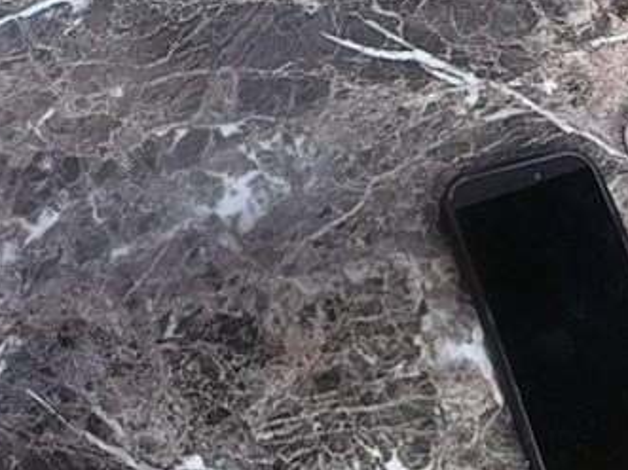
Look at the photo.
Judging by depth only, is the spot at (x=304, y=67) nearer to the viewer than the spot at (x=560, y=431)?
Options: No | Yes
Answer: No
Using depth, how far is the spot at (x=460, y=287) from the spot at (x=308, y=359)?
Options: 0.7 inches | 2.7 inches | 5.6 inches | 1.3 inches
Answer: 2.7 inches
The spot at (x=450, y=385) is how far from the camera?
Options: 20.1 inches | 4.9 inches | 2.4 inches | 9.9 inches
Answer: 9.9 inches
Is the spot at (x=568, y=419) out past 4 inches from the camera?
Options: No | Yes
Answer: Yes
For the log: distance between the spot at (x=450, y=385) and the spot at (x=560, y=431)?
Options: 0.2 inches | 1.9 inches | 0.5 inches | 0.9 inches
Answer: 1.9 inches
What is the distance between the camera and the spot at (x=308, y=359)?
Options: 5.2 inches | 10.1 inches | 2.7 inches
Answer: 10.1 inches
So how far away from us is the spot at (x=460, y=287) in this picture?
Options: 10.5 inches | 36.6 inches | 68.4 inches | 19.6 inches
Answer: 10.5 inches
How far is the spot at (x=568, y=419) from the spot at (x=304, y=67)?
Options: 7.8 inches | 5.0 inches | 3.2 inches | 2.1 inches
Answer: 7.8 inches
